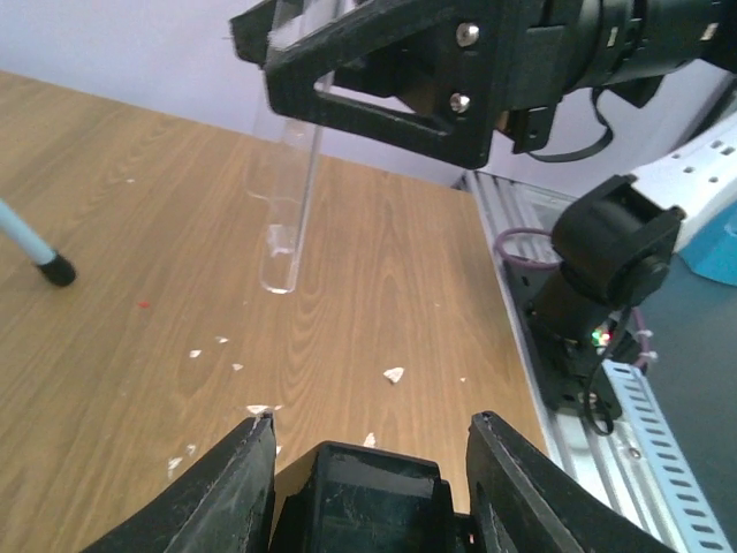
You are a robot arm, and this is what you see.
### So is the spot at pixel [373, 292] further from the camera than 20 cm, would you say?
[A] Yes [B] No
A

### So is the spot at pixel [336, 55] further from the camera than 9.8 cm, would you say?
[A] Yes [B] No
A

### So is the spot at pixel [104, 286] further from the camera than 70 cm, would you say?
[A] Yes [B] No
B

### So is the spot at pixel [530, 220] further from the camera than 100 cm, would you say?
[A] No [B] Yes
A

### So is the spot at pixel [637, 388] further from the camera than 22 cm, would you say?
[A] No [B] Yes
B

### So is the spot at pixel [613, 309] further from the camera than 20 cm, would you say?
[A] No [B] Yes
B

